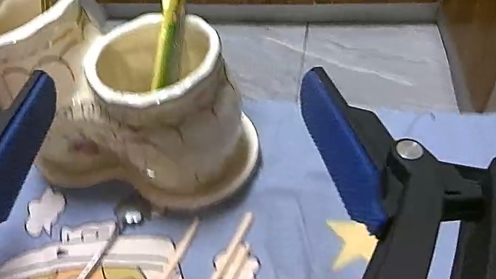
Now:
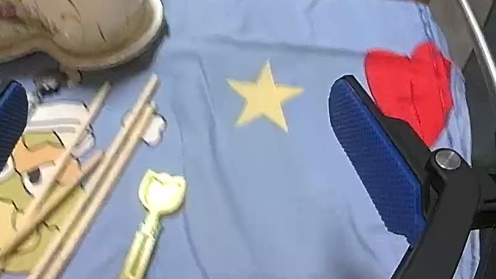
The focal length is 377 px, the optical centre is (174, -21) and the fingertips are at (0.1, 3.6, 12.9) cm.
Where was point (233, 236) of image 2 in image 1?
out of view
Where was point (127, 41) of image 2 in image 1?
[222, 180]
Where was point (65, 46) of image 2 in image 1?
[153, 183]
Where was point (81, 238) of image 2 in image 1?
out of view
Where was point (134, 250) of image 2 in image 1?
out of view
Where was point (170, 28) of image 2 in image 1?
[264, 158]
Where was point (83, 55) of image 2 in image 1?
[173, 194]
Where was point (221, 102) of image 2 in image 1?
[319, 243]
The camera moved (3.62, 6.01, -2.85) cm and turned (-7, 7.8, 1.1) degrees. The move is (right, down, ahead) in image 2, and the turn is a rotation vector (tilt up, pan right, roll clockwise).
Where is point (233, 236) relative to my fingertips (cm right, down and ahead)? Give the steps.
In image 1: out of view, so can't triangulate
Depth by eye ≈ 16.3 cm
Right of the camera ≈ 3.1 cm
Down from the camera ≈ 13.5 cm
Offset = (right, down, depth) − fingertips = (3.1, 13.5, 16.3) − (0.1, 3.6, 12.9) = (3.0, 9.9, 3.4) cm
Between the fingers? no
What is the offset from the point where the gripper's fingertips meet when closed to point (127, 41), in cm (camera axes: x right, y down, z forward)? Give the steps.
In image 1: (222, 180)
Lens distortion: too large to triangulate
Depth by eye ≈ 27.2 cm
Right of the camera ≈ -3.5 cm
Down from the camera ≈ 4.6 cm
Offset = (right, down, depth) − fingertips = (-3.5, 4.6, 27.2) − (0.1, 3.6, 12.9) = (-3.6, 1.0, 14.3) cm
Between the fingers? no
